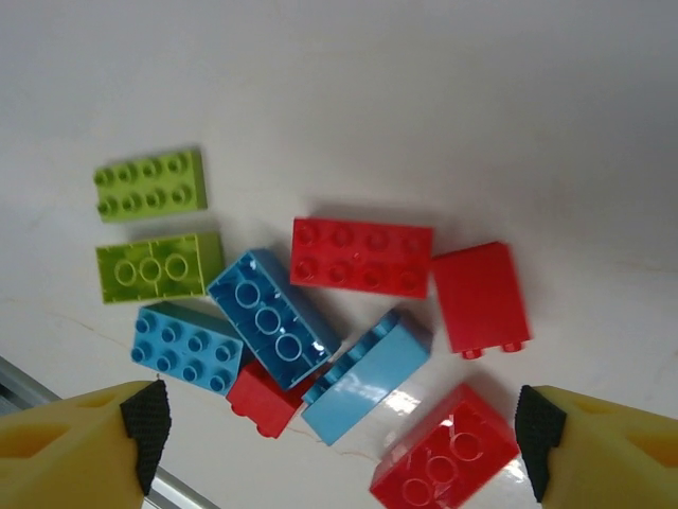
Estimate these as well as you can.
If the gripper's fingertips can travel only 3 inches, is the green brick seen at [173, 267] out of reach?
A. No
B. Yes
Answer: B
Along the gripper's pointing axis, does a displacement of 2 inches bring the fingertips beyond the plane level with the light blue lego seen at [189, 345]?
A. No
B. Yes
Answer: A
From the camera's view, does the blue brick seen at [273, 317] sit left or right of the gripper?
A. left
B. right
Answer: A
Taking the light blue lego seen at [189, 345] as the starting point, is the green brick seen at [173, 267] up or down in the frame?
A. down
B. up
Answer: B
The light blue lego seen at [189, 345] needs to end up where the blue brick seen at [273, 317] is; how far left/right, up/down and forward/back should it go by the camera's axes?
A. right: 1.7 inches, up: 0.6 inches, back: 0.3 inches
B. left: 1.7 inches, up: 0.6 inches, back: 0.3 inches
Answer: A
